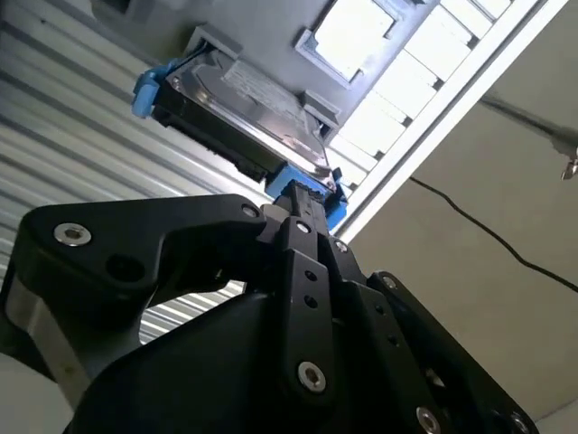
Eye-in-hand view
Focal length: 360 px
[request] pixel 314,129 or pixel 469,49 nearer to camera
A. pixel 314,129 B. pixel 469,49
[reply] A
[request] Relative to the camera, is the disk at 245,103 farther off than pixel 418,375?
A. No B. Yes
[reply] B
[request] Which is nearer to us in this shot, pixel 317,59 or pixel 478,240?
A. pixel 478,240 B. pixel 317,59
[reply] B
[request] How much distance lies between the disk at 245,103 and pixel 478,240, point to point?
A. 40.6 cm B. 77.1 cm C. 21.4 cm D. 146.4 cm
[reply] D
[request] Checking: how far is pixel 478,253 from my camera right now?
A. 145.8 cm B. 289.7 cm
[reply] A
[request] Report the depth value at pixel 19,187.
A. 18.9 cm B. 35.6 cm
[reply] B
